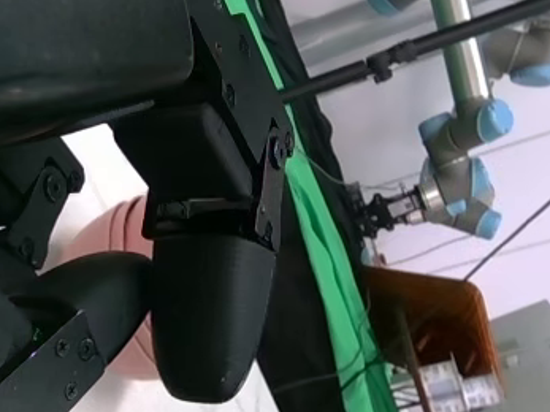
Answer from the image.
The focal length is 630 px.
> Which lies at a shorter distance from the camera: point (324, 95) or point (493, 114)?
point (493, 114)
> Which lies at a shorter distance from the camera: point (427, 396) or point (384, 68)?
point (384, 68)
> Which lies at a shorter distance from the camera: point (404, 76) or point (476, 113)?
point (476, 113)
